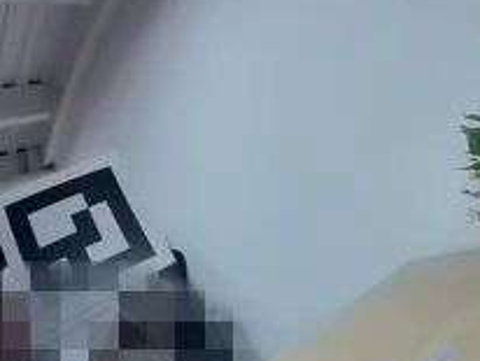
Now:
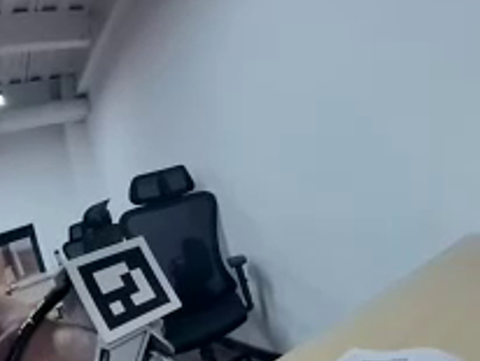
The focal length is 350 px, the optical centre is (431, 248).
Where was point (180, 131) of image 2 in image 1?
[144, 193]
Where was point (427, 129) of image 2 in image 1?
[359, 167]
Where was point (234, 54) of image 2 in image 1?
[183, 116]
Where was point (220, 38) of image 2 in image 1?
[169, 101]
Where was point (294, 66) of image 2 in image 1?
[237, 122]
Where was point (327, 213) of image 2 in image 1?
[283, 256]
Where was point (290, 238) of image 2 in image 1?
[254, 285]
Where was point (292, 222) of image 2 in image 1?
[254, 269]
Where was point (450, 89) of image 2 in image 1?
[374, 127]
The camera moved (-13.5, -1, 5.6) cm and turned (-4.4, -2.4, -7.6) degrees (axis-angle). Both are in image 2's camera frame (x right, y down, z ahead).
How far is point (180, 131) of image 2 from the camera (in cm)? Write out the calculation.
Same point in image 1: (144, 193)
Lens distortion: too large to triangulate
Estimated depth ≈ 178.4 cm
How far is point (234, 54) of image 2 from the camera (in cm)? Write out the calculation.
Same point in image 1: (183, 116)
Lens distortion: too large to triangulate
Estimated depth ≈ 138.5 cm
